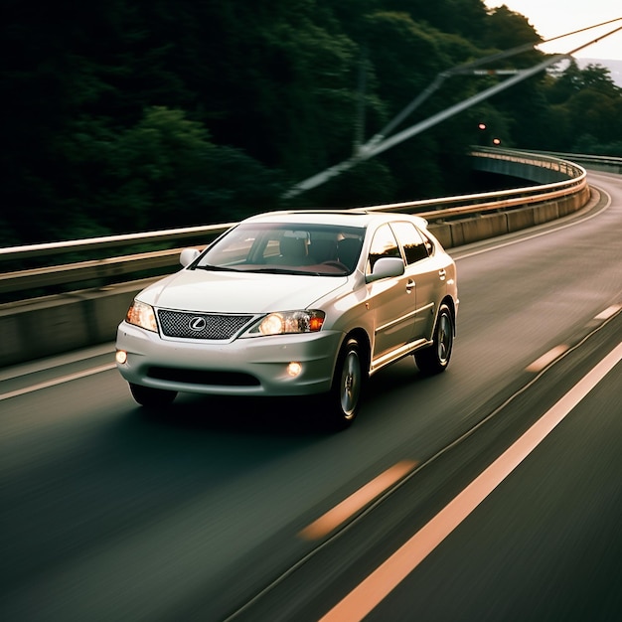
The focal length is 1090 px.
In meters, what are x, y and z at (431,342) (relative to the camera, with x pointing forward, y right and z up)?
(9.78, 1.08, -0.28)

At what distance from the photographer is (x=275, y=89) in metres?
45.9

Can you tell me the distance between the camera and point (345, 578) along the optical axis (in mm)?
4770

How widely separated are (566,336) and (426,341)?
2994mm

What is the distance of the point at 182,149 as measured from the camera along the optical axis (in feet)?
110

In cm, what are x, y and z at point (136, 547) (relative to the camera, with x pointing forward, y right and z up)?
(521, -83, -113)

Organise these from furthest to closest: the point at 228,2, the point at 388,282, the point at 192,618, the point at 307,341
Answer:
the point at 228,2
the point at 388,282
the point at 307,341
the point at 192,618

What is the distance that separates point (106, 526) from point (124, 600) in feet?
3.47

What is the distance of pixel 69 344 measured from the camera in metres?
11.4

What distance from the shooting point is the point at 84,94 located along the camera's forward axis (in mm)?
32281

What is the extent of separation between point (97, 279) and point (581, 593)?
8527 millimetres

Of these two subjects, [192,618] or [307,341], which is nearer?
[192,618]

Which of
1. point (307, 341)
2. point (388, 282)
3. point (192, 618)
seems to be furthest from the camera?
point (388, 282)

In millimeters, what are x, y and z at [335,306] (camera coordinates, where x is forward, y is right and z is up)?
(7676, 171, 31)

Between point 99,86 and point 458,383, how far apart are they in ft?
88.6

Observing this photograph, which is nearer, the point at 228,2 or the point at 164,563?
the point at 164,563

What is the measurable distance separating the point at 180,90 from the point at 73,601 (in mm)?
35702

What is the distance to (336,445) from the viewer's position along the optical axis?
7.30 m

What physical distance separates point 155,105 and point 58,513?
32.4m

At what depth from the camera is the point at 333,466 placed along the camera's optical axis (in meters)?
6.75

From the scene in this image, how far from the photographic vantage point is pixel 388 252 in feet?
29.7

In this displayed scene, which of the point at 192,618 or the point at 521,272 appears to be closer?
the point at 192,618

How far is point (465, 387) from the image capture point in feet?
30.7
